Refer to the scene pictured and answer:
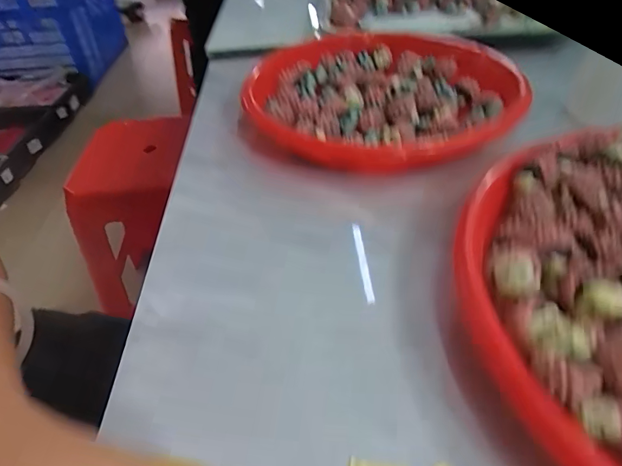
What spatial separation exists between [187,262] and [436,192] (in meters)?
0.143

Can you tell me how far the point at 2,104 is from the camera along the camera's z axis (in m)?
2.184

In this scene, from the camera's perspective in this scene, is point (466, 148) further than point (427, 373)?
Yes

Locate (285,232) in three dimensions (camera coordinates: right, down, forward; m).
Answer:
(-0.014, 0.000, 0.231)

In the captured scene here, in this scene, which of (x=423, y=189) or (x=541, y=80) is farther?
(x=541, y=80)

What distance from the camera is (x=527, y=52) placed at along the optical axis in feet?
1.412

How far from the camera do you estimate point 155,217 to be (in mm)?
791

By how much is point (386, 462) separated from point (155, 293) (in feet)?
0.404

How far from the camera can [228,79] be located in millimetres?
395

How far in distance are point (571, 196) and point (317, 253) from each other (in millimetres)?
124

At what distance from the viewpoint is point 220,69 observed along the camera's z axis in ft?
1.343

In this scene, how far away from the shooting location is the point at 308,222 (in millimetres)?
234

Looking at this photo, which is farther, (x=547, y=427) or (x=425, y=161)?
(x=425, y=161)

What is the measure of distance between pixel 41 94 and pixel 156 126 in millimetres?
1617

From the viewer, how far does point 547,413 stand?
0.401 ft

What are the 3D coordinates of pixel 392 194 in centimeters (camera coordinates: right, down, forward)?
(4.8, -2.3, 25.0)

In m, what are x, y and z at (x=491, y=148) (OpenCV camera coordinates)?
(0.107, -0.050, 0.250)

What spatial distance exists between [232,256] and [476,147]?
15.6cm

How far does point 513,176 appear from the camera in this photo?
0.209m

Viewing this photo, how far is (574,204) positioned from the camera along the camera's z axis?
201 millimetres

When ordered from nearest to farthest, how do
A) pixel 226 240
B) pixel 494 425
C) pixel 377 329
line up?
pixel 494 425
pixel 377 329
pixel 226 240

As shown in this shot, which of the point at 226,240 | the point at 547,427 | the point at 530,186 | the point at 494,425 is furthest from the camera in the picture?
the point at 226,240

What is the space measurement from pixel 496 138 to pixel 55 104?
95.12 inches
